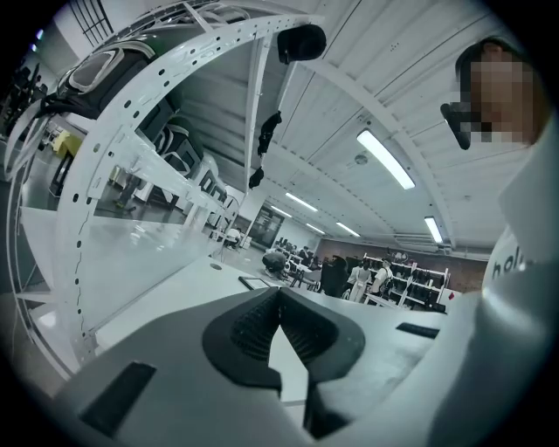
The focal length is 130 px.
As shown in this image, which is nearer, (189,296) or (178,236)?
(189,296)

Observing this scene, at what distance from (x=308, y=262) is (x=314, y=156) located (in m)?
3.302

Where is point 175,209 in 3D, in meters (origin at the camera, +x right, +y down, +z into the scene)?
(-3.630, -0.506, 3.975)

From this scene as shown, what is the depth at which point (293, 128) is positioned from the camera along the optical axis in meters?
2.057

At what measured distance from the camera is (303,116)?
172.0cm

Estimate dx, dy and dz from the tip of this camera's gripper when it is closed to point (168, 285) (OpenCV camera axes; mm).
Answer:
(-289, 108, 152)

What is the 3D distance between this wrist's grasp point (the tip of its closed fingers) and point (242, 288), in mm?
442

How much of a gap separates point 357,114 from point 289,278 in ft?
13.259

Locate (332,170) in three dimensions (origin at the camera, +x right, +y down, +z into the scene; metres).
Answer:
(1.205, -1.163, 2.668)

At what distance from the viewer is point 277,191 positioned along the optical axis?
4.642 metres

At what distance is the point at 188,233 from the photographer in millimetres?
1345

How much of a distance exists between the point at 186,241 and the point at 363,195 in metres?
3.570

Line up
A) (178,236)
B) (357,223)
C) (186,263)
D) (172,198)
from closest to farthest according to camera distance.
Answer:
(186,263), (178,236), (172,198), (357,223)

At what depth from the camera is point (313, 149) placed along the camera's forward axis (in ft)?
7.732

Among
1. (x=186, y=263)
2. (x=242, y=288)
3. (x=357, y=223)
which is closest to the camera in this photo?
(x=242, y=288)

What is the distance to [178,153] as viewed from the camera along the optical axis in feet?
1.297

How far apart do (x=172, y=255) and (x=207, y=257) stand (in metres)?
0.288

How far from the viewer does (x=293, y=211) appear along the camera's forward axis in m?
4.650

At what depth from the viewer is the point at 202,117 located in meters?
0.588

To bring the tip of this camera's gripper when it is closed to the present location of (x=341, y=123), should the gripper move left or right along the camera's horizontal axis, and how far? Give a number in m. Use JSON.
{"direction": "right", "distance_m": 0.918}

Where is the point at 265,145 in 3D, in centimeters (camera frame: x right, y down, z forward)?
(-9.6, -64.4, 99.1)

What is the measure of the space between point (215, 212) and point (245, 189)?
997 millimetres

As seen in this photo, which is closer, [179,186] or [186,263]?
[179,186]

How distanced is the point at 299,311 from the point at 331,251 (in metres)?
5.340

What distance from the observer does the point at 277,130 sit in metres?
2.254

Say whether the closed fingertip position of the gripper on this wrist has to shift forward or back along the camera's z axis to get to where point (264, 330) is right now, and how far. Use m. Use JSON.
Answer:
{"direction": "back", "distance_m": 0.028}

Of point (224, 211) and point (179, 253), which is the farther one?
point (224, 211)
